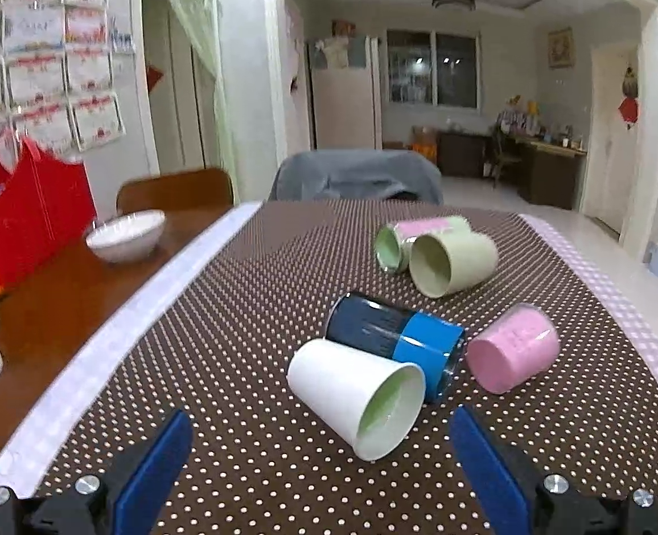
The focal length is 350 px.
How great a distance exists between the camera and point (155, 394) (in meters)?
0.296

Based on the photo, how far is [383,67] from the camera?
170.72 inches

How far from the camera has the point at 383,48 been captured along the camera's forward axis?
419.0 centimetres

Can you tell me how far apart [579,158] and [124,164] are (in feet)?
14.046

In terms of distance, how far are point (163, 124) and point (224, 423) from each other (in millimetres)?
2465

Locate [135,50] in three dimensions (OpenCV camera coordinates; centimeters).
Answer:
(-84.7, -102.2, 119.8)

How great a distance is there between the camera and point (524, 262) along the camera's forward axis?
1.735 ft

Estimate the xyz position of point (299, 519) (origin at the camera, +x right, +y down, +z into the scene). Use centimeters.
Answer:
(-1.9, 16.3, 18.7)

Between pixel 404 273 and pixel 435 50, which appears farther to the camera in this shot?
pixel 435 50

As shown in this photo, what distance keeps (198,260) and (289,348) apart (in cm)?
30.1

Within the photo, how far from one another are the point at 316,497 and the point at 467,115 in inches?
205.86

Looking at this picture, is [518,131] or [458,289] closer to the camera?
[458,289]

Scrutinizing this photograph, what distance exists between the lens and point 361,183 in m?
1.067

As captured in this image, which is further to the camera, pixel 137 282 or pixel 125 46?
pixel 125 46

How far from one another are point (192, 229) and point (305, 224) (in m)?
0.248

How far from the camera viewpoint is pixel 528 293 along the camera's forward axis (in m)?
0.441

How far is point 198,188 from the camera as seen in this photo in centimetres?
103.9

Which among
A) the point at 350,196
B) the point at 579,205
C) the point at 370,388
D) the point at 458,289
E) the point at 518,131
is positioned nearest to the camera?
the point at 370,388

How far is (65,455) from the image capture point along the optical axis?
21.5 centimetres

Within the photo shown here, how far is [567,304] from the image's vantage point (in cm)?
40.9

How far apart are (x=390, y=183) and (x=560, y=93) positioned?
4065 mm

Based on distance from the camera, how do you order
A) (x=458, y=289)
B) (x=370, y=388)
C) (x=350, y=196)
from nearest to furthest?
(x=370, y=388) → (x=458, y=289) → (x=350, y=196)

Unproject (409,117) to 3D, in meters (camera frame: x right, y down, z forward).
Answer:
(1.137, -2.150, 4.612)
